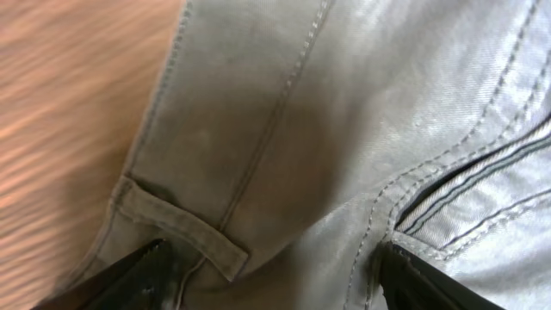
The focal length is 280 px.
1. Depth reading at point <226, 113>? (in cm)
around 9 centimetres
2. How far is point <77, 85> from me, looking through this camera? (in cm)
around 9 centimetres
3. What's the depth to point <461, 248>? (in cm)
around 10 centimetres
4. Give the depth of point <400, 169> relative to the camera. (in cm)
around 9 centimetres
